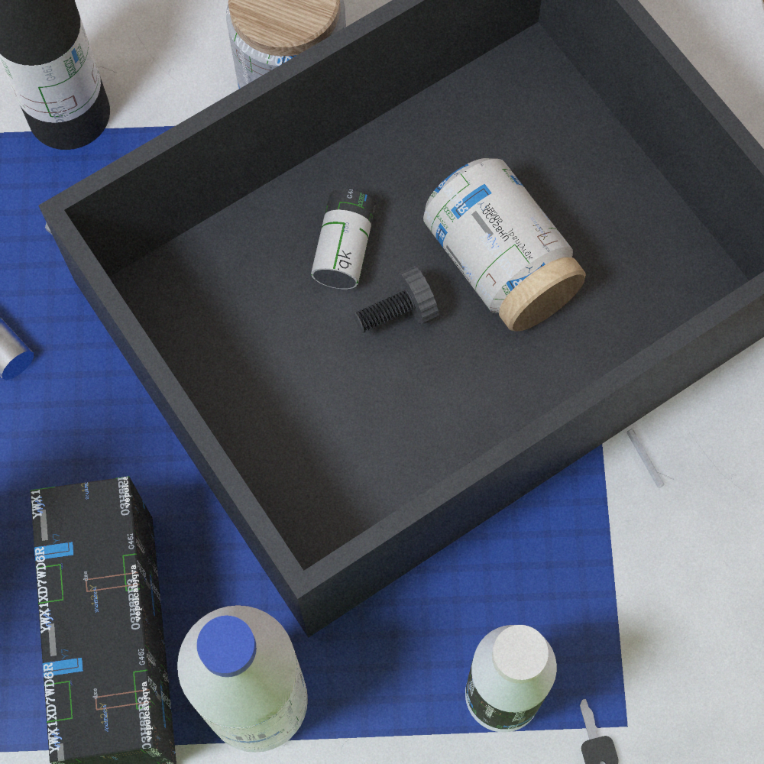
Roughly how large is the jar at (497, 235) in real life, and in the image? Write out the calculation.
True size ≈ 11.7 cm
Endpoints: (451, 173), (555, 312)
Size in the image = √((555 - 451)² + (312 - 173)²) = 174 px
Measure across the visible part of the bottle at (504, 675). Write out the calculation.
True size ≈ 4.5 cm
Endpoints: (473, 659), (545, 696)
Size in the image = √((545 - 473)² + (696 - 659)²) = 81 px
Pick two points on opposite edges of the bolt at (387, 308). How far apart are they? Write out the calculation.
True size ≈ 5.4 cm
Endpoints: (356, 323), (430, 289)
Size in the image = √((430 - 356)² + (323 - 289)²) = 81 px
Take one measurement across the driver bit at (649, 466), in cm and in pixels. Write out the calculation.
True size ≈ 4.3 cm
Endpoints: (629, 430), (661, 486)
Size in the image = √((661 - 629)² + (486 - 430)²) = 64 px
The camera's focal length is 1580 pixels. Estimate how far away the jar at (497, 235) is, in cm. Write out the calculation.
Distance from the camera = focal length · true size / size in the image = 1580 · 11.7 / 174 = 106.2 cm
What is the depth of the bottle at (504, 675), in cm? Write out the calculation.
Distance from the camera = focal length · true size / size in the image = 1580 · 4.5 / 81 = 87.8 cm
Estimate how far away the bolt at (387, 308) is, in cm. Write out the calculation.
Distance from the camera = focal length · true size / size in the image = 1580 · 5.4 / 81 = 105.3 cm
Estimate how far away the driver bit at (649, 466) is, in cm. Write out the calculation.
Distance from the camera = focal length · true size / size in the image = 1580 · 4.3 / 64 = 106.2 cm
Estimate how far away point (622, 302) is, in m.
1.089
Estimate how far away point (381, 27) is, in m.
1.032
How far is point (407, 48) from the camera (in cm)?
107.8
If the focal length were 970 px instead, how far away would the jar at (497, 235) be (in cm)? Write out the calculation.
Distance from the camera = focal length · true size / size in the image = 970 · 11.7 / 174 = 65.2 cm
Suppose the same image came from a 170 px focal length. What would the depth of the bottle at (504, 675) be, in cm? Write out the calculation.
Distance from the camera = focal length · true size / size in the image = 170 · 4.5 / 81 = 9.4 cm
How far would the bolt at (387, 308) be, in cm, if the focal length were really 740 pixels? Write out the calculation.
Distance from the camera = focal length · true size / size in the image = 740 · 5.4 / 81 = 49.3 cm
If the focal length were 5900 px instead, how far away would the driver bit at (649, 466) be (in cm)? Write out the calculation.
Distance from the camera = focal length · true size / size in the image = 5900 · 4.3 / 64 = 396.4 cm
